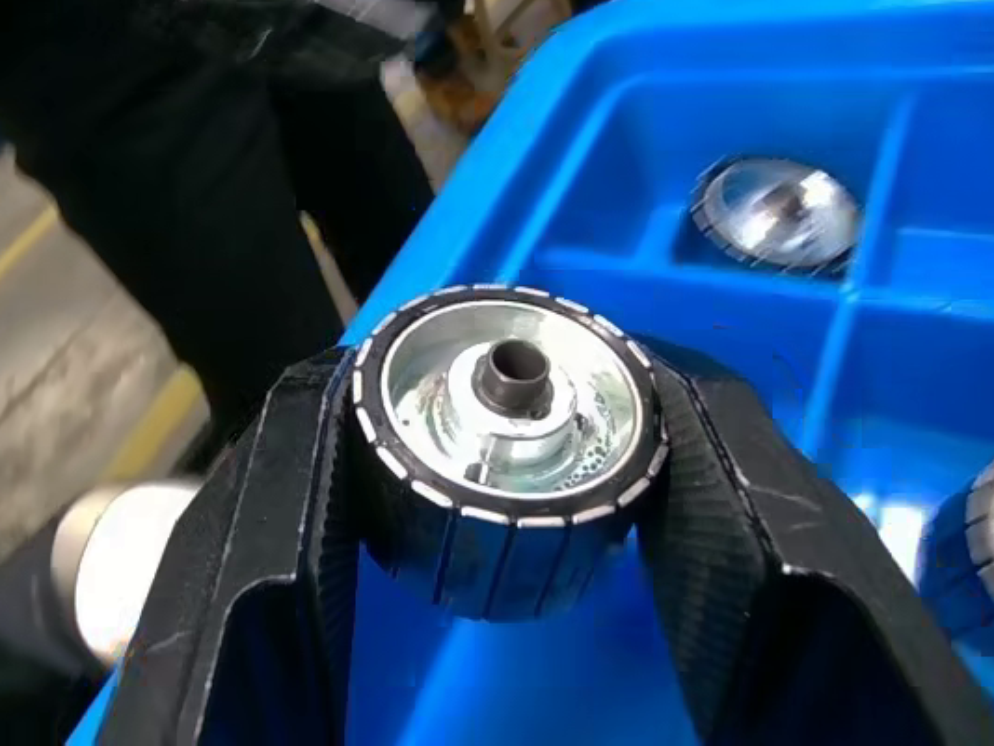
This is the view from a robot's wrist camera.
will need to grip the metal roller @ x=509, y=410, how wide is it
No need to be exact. 3 cm
